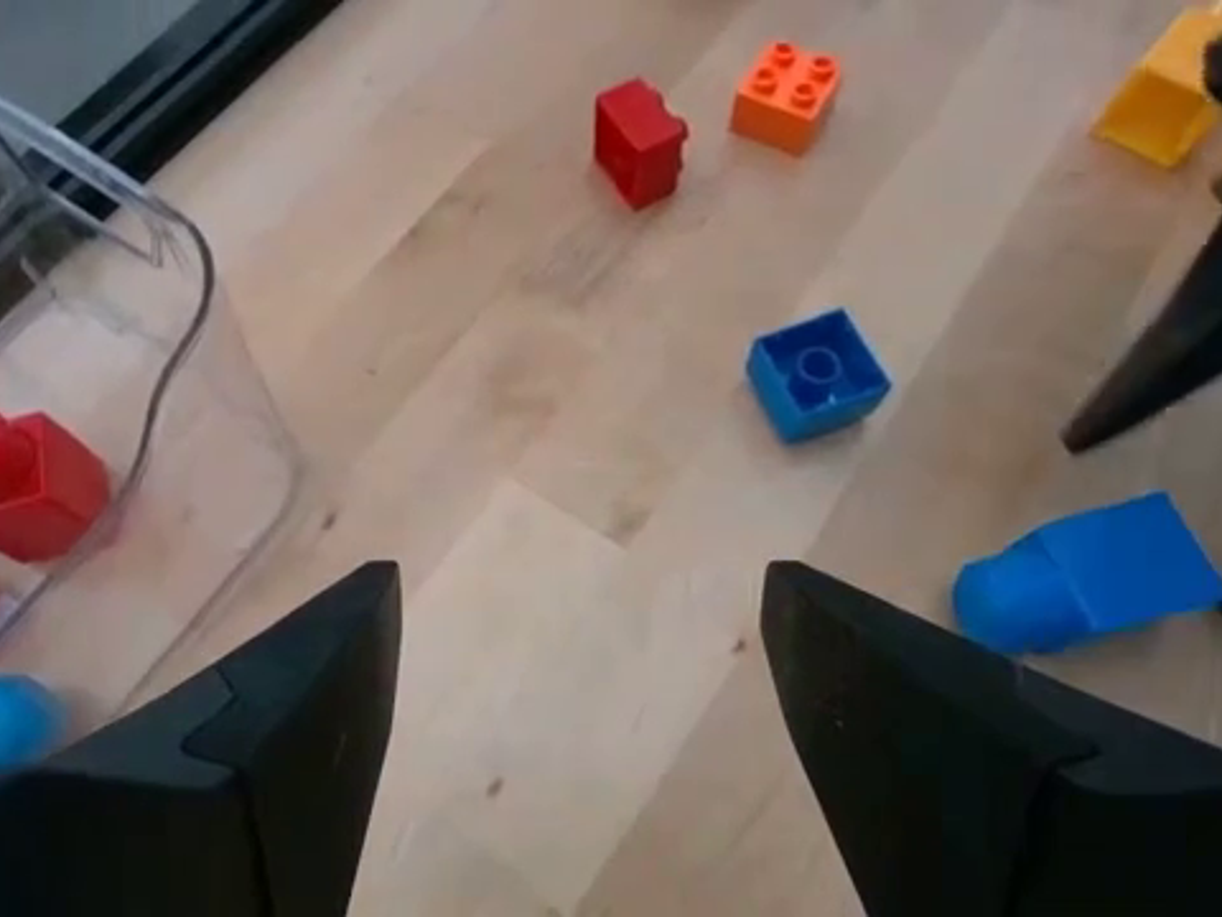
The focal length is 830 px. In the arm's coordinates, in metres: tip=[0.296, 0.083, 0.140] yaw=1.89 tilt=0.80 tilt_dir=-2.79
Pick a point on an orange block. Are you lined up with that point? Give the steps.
Orange block: pixel (790, 85)
Going straight down, the gripper lands at: (557, 750)
Gap right in the image ≈ 0.096 m
Gap up in the image ≈ 0.236 m
Image right, in the arm's axes = (cos(yaw), sin(yaw)) = (cos(1.89), sin(1.89)) = (-0.314, 0.949)
Image up, in the arm's axes = (-sin(yaw), cos(yaw)) = (-0.949, -0.314)
Move = gap right × image right + gap up × image up = 0.096 × (-0.314, 0.949) + 0.236 × (-0.949, -0.314) = (-0.254, 0.017) m
New position = tip + move = (0.296, 0.083) + (-0.254, 0.017) = (0.042, 0.100) m
Length of the move = √((-0.254)² + 0.017²) = 0.255 m
Lined up (within 0.02 m)? 0.255 ≥ 0.02, so no
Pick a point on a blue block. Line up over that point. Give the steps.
Blue block: pixel (818, 380)
Going straight down, the gripper lands at: (557, 750)
Gap right in the image ≈ 0.085 m
Gap up in the image ≈ 0.108 m
Image right, in the arm's axes = (cos(yaw), sin(yaw)) = (cos(1.89), sin(1.89)) = (-0.314, 0.949)
Image up, in the arm's axes = (-sin(yaw), cos(yaw)) = (-0.949, -0.314)
Move = gap right × image right + gap up × image up = 0.085 × (-0.314, 0.949) + 0.108 × (-0.949, -0.314) = (-0.129, 0.047) m
New position = tip + move = (0.296, 0.083) + (-0.129, 0.047) = (0.167, 0.130) m
Length of the move = √((-0.129)² + 0.047²) = 0.137 m
Lined up before moving (within 0.02 m)? 0.137 ≥ 0.02, so no
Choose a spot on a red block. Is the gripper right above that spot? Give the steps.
Red block: pixel (21, 475)
Going straight down, the gripper lands at: (557, 750)
Gap right in the image ≈ -0.158 m
Gap up in the image ≈ 0.074 m
Image right, in the arm's axes = (cos(yaw), sin(yaw)) = (cos(1.89), sin(1.89)) = (-0.314, 0.949)
Image up, in the arm's axes = (-sin(yaw), cos(yaw)) = (-0.949, -0.314)
Move = gap right × image right + gap up × image up = -0.158 × (-0.314, 0.949) + 0.074 × (-0.949, -0.314) = (-0.021, -0.173) m
New position = tip + move = (0.296, 0.083) + (-0.021, -0.173) = (0.275, -0.090) m
Length of the move = √((-0.021)² + (-0.173)²) = 0.174 m
Lined up (within 0.02 m)? 0.174 ≥ 0.02, so no
